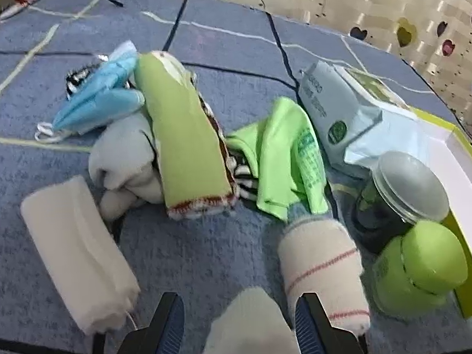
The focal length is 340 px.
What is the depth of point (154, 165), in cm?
20.8
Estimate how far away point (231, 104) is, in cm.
33.1
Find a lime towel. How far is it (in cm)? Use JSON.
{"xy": [280, 146], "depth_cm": 23.7}
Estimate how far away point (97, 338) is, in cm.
16.3
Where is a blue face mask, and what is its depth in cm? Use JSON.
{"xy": [103, 97], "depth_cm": 18.7}
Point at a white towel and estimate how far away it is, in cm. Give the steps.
Position in the image: (319, 255)
Endpoints: (284, 285), (361, 272)
Apparent size = sqrt((361 - 284)^2 + (285 - 272)^2) = 78 px
Real size ≈ 4.6 cm
Distance = focal length * real size / apparent size = 340 * 4.6 / 78 = 20.1 cm
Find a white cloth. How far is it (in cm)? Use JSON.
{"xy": [94, 280], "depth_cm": 16.1}
